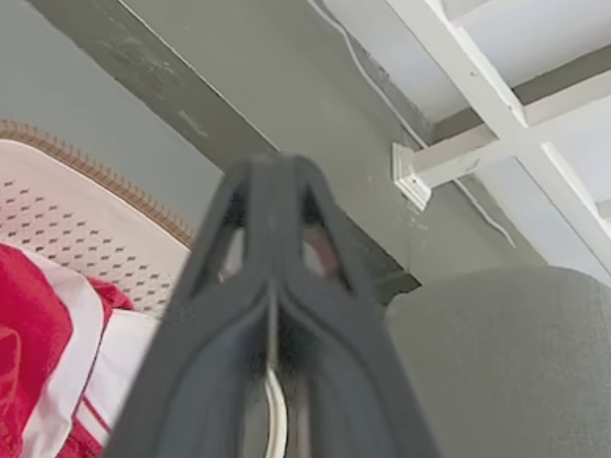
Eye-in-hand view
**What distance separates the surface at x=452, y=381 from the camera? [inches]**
Looking through the camera, the surface at x=452, y=381 is about 27.7 inches away.

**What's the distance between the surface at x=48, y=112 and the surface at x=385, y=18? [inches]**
The real-world distance between the surface at x=48, y=112 and the surface at x=385, y=18 is approximately 21.9 inches.

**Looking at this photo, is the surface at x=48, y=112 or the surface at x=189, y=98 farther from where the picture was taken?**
Between the surface at x=48, y=112 and the surface at x=189, y=98, the greater distance from the camera belongs to the surface at x=189, y=98.

